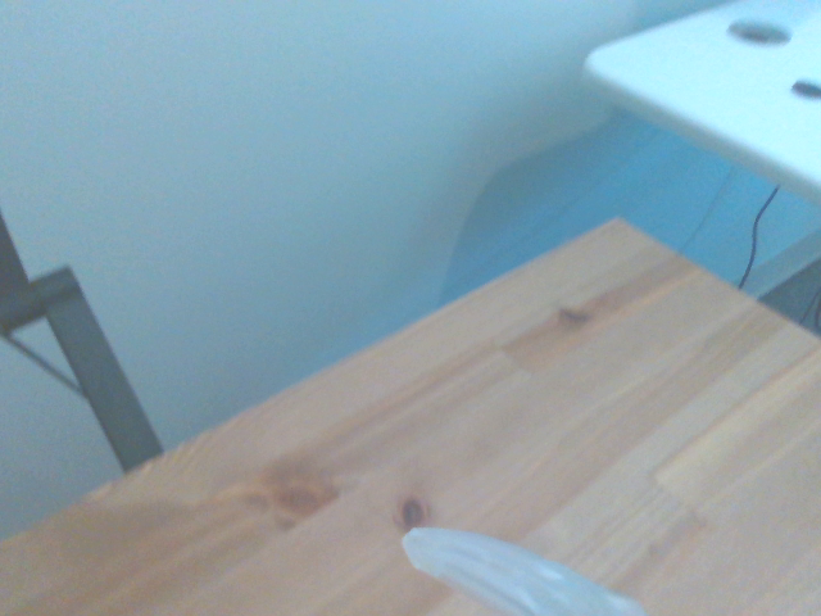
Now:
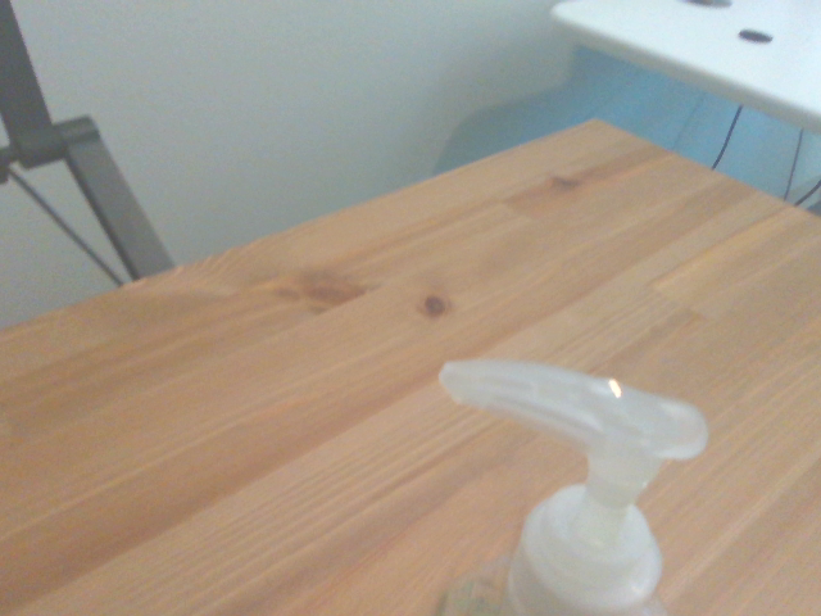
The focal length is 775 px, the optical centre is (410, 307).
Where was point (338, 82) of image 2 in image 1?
[349, 175]
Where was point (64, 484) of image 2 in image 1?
out of view
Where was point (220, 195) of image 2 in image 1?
[231, 294]
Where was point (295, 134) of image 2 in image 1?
[307, 228]
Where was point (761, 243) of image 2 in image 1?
[784, 402]
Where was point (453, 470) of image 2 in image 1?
out of view
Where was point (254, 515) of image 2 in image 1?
out of view
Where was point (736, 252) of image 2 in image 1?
[756, 416]
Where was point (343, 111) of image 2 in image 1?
[356, 200]
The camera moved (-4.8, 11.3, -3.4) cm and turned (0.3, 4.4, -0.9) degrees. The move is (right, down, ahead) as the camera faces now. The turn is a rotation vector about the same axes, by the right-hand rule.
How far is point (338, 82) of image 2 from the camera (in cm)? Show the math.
In image 1: (349, 175)
Lens distortion: small
Without the rotation = (349, 175) rotated by (-0.3, -4.4, 0.9) degrees = (291, 177)
Shift in y = 177 - 82 = 95 px
Pixels from centre = 177 - 307 = -130 px
Depth = (focal length * move down - pixels from centre * move ahead) / shift = (775 * 11.3 - (-130) * (-3.4)) / 95 = (8757.5 - 442) / 95 = 8315.5 / 95 = 87.5 cm
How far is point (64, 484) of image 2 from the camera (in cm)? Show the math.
In image 1: out of view, so can't triangulate
Depth ≈ 34.9 cm
